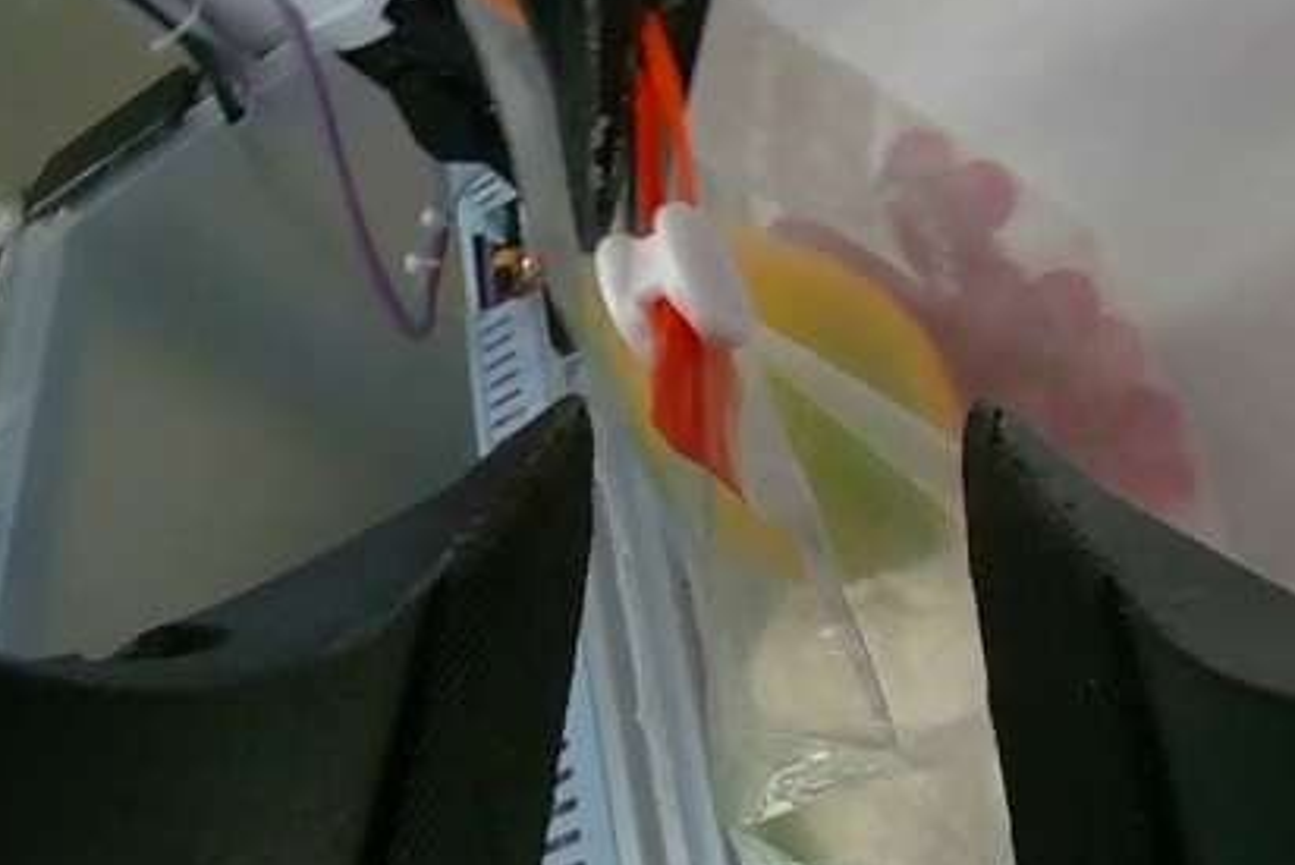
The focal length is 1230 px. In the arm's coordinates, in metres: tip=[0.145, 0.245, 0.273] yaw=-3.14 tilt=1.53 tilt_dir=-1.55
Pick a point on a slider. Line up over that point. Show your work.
Slider: at (674, 272)
Going straight down, the gripper lands at: (1209, 847)
Error right in the image ≈ -0.014 m
Error up in the image ≈ 0.025 m
Image right, in the arm's axes = (cos(yaw), sin(yaw)) = (cos(-3.14), sin(-3.14)) = (-1.000, -0.002)
Image up, in the arm's axes = (-sin(yaw), cos(yaw)) = (0.002, -1.000)
Move = error right * image right + error up * image up = -0.014 * (-1.000, -0.002) + 0.025 * (0.002, -1.000) = (0.014, -0.025) m
Target = tip + move = (0.145, 0.245) + (0.014, -0.025) = (0.159, 0.220) m
Distance to move = sqrt(0.014^2 + (-0.025)^2) = 0.029 m
Lined up already (within 0.02 m)? 0.029 >= 0.02, so no
